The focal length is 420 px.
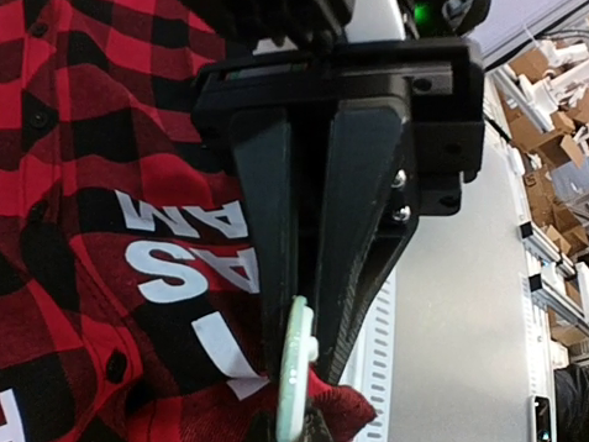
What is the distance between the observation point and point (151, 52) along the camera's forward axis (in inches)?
12.54

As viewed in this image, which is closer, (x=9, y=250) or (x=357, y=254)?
(x=357, y=254)

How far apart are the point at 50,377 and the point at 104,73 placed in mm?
216

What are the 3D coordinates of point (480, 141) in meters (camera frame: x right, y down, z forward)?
(0.064, -0.027, 0.133)

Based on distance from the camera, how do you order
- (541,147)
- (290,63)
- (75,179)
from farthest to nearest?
1. (541,147)
2. (75,179)
3. (290,63)

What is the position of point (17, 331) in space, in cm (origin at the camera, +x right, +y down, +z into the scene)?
(-13.3, 5.4, 16.9)

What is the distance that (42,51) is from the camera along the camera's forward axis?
24.0 centimetres

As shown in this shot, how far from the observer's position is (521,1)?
57.5 centimetres

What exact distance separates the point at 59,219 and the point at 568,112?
4.504 meters

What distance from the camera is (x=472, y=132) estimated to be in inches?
5.16

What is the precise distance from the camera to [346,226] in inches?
4.29

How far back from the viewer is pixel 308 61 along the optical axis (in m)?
0.130

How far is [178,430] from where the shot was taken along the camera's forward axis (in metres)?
0.122

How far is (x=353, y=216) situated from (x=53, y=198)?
189mm

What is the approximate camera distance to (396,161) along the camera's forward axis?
0.112 metres

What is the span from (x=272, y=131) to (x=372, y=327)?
30.0cm

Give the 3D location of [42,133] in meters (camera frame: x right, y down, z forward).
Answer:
(-0.156, -0.053, 0.225)

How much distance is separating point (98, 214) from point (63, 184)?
0.097 ft

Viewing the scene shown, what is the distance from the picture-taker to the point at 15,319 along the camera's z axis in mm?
172

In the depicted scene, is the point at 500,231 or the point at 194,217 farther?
the point at 500,231

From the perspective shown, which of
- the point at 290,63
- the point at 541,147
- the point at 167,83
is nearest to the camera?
the point at 290,63

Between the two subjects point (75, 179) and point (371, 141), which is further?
point (75, 179)

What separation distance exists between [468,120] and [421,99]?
0.057 ft
